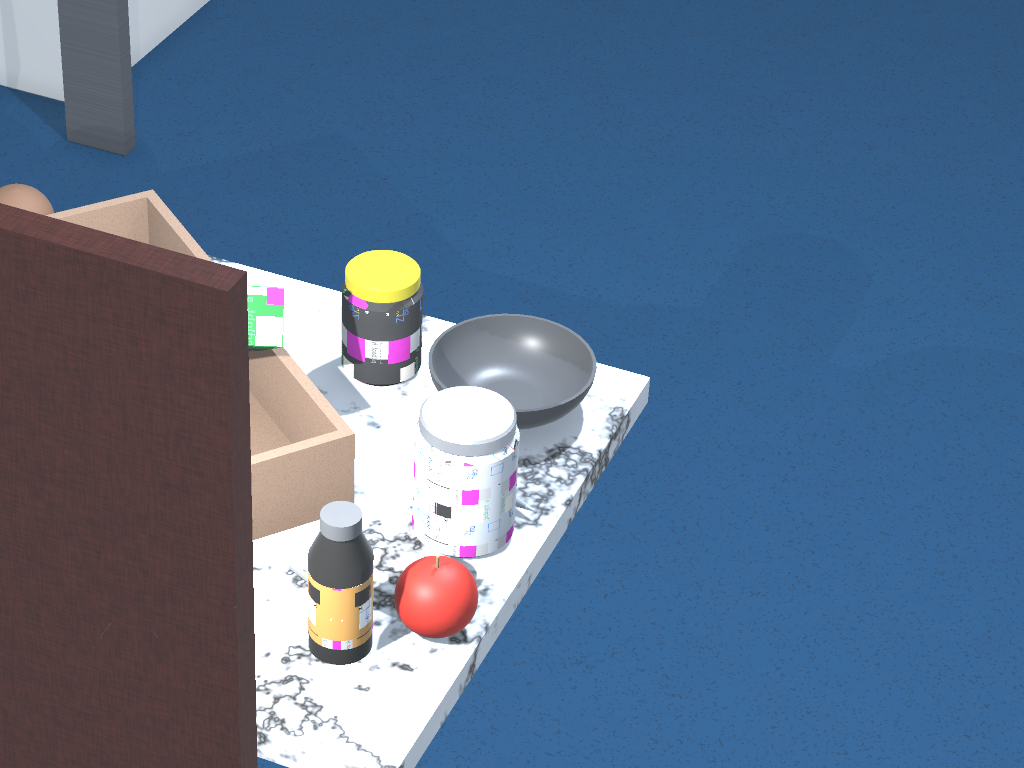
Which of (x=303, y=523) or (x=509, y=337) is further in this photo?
(x=509, y=337)

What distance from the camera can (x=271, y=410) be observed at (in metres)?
2.01

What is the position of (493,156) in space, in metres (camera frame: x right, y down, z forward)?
(-0.030, -0.374, 3.985)

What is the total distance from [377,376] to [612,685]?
1.03 m

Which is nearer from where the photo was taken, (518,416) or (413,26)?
(518,416)

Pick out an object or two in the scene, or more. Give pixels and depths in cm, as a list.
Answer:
- jar (465, 472): 182.6 cm
- bottle (340, 587): 173.5 cm

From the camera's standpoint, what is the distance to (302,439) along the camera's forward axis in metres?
1.96

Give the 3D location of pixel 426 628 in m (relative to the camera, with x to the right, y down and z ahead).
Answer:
(-0.063, 0.179, 1.780)

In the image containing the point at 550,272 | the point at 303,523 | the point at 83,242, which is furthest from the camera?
the point at 550,272

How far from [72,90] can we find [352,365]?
1982mm

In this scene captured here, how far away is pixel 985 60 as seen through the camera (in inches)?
170.65

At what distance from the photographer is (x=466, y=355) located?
6.797 feet

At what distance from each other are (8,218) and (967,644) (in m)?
2.06

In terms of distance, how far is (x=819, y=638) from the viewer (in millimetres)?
3061

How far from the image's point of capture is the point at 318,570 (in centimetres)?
173.3

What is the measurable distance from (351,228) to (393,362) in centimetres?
176.6

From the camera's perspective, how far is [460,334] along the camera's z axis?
6.785ft

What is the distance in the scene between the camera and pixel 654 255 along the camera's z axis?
376.4 cm
